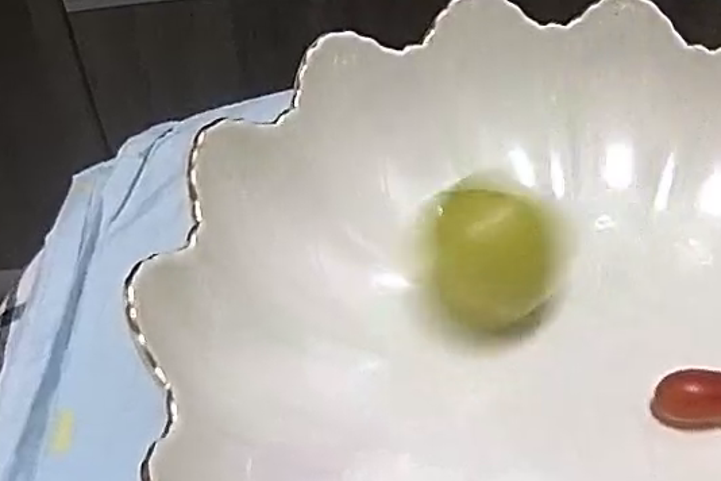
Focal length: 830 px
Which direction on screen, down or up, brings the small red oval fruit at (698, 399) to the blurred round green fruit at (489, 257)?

Up

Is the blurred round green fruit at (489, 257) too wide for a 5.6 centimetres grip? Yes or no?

No

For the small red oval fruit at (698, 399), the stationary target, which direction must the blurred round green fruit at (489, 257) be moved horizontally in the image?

Right

